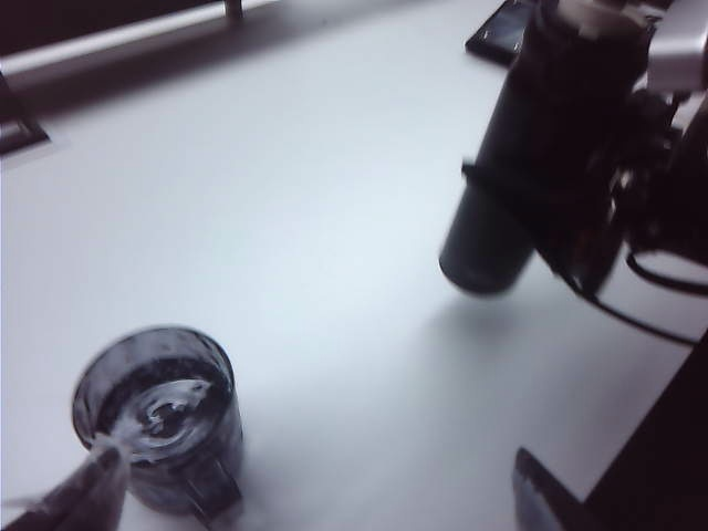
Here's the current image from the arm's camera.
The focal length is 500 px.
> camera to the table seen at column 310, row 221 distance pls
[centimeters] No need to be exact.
47
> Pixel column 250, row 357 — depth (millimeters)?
377
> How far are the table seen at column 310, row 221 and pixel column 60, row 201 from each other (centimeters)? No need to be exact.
23
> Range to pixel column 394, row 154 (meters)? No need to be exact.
0.56
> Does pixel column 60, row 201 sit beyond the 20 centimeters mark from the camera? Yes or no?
Yes
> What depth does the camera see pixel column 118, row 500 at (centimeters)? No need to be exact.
9
